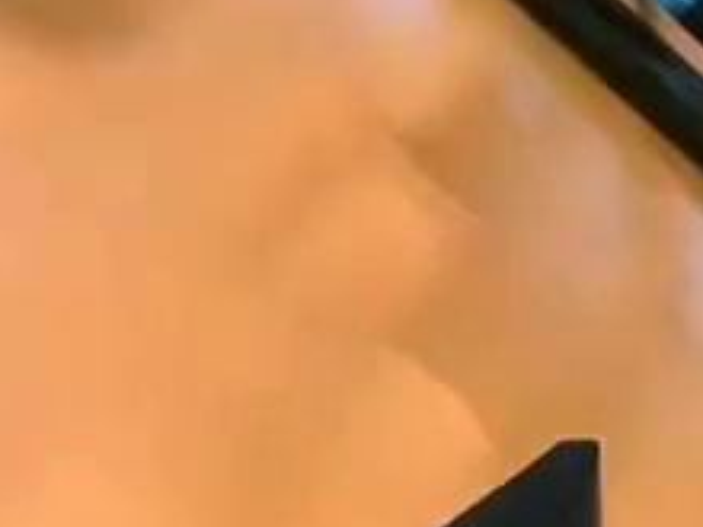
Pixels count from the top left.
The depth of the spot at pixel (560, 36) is 60.0 centimeters.
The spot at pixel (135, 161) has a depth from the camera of 36.4 centimeters.
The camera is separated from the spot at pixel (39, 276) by 31.6 centimeters.
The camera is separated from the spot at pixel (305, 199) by 39.4 centimeters.
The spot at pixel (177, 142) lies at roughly 37.9 centimeters from the camera.
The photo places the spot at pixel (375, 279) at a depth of 38.4 centimeters.
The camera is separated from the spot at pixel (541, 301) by 42.5 centimeters.
